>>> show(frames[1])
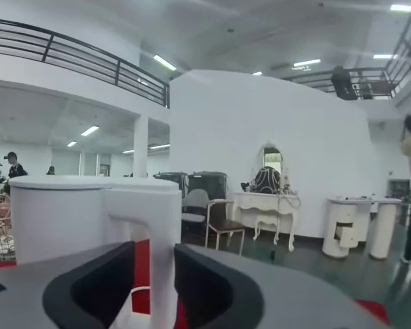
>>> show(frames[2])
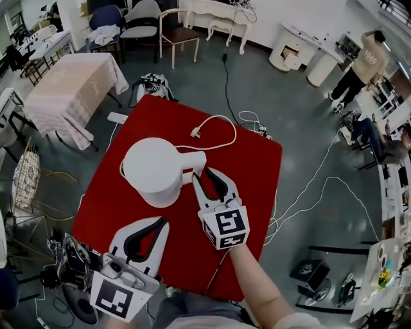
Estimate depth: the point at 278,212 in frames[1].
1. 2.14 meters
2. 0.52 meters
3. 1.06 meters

1. 2.14 meters

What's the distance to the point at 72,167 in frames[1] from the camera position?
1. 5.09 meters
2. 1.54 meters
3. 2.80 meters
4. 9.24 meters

1. 5.09 meters

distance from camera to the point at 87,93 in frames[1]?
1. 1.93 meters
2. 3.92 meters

1. 1.93 meters

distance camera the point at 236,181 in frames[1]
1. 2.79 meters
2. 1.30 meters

1. 2.79 meters

